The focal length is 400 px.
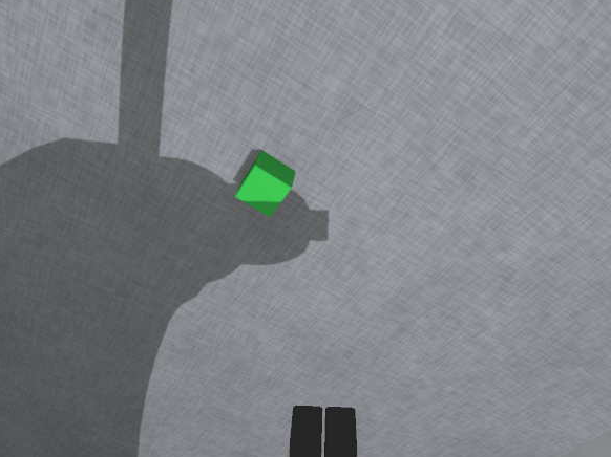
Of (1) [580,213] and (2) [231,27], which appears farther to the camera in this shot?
(1) [580,213]

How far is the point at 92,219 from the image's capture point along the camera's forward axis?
241 mm

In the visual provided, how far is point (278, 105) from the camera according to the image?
19.7 centimetres

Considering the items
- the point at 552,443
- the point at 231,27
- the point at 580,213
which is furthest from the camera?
the point at 552,443

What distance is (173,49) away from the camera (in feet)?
0.61

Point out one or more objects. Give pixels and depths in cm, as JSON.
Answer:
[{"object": "block", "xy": [266, 183], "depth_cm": 19.6}]

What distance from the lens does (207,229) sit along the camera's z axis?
0.24m

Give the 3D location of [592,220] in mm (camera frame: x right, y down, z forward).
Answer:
(161, -4, 218)

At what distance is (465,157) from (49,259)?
10.19 inches

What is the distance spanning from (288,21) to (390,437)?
0.33m

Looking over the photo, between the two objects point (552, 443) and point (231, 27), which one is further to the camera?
point (552, 443)

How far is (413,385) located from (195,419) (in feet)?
0.61

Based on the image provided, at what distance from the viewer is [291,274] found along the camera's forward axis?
253 mm

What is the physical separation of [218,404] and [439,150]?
0.27 meters

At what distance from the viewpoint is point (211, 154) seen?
0.21 meters

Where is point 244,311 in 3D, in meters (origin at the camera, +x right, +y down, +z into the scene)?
(-0.042, 0.057, 0.273)

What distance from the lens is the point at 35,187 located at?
231 mm

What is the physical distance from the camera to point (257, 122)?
0.662 ft
